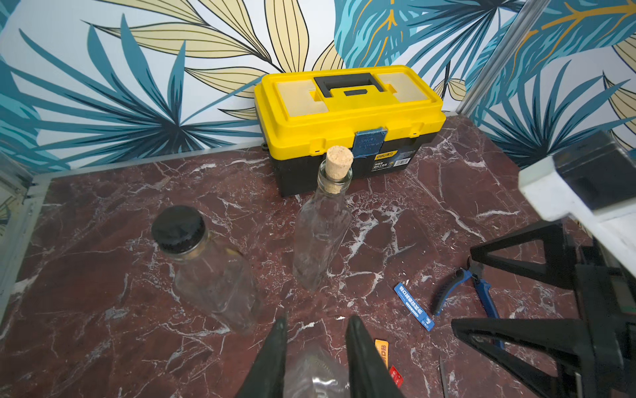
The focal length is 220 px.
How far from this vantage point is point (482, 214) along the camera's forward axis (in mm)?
531

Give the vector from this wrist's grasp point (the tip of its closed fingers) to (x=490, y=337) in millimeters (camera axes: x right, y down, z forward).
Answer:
(126, 44, 67)

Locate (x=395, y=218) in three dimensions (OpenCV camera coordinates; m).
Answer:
(0.174, 0.042, 0.495)

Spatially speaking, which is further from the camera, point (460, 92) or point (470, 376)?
point (460, 92)

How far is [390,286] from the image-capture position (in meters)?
0.41

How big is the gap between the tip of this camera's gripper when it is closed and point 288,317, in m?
0.30

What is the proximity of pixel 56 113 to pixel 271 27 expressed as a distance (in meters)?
0.42

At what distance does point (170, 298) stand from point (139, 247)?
11.3cm

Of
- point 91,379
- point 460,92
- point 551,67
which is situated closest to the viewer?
point 91,379

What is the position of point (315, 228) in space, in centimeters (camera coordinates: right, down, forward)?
(-0.2, 3.0, 23.8)

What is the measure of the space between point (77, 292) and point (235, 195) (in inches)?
10.94

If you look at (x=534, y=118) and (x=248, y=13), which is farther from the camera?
(x=534, y=118)

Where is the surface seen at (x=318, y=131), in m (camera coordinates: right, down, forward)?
(0.001, -0.102, 0.367)

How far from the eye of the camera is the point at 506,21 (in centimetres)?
59.5

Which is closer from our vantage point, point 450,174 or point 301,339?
point 301,339

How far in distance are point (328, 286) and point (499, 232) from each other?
418 millimetres

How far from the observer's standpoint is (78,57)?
1.181 feet

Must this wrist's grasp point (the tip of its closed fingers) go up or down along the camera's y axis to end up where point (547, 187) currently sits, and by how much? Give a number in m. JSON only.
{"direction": "up", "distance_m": 0.057}

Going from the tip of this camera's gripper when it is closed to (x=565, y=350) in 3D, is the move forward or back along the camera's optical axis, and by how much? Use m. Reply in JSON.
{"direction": "forward", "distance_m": 0.029}

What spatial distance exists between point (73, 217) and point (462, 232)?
77.9cm

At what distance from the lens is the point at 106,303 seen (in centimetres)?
34.3

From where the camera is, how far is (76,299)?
34.2 centimetres

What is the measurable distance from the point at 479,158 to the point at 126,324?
0.86 m

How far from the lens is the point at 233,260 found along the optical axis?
0.20 meters

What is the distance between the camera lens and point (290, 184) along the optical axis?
0.45m

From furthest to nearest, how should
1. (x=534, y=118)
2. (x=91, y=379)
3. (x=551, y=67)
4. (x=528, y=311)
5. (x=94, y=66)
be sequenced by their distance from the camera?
1. (x=534, y=118)
2. (x=551, y=67)
3. (x=528, y=311)
4. (x=94, y=66)
5. (x=91, y=379)

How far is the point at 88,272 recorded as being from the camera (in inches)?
14.35
